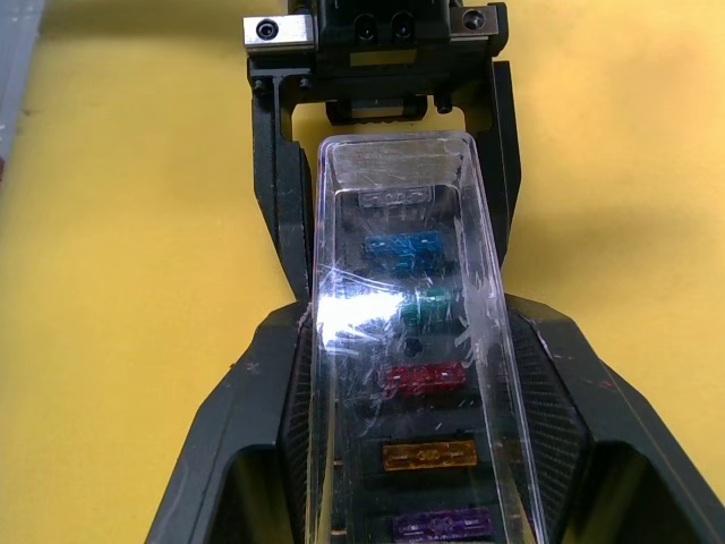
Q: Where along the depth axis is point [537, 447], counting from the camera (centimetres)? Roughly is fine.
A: 7 centimetres.
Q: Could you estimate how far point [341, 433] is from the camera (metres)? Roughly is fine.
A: 0.08 metres.
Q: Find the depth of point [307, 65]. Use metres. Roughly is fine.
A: 0.12 metres.
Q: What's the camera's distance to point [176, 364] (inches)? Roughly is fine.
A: 5 inches.
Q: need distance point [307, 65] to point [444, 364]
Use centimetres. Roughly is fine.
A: 9 centimetres.
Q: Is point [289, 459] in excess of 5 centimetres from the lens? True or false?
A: True.
